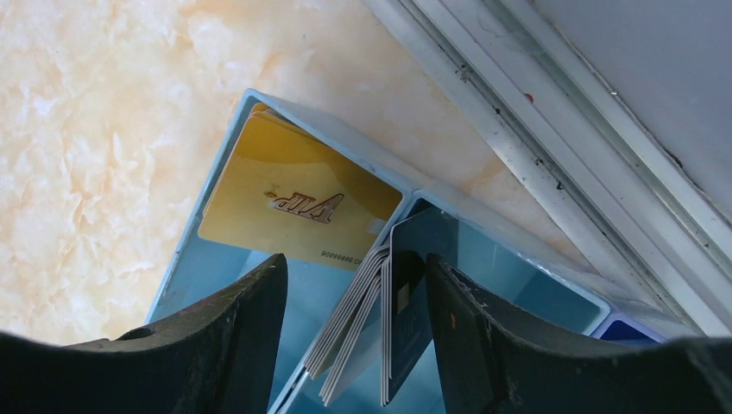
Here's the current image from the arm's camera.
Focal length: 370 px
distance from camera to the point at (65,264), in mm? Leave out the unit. 276
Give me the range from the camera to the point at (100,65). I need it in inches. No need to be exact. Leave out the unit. 9
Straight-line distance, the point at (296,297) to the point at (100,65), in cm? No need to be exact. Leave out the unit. 20
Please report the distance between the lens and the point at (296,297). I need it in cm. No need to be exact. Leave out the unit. 23
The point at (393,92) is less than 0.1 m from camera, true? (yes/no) No
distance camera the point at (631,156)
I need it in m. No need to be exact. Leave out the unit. 0.22
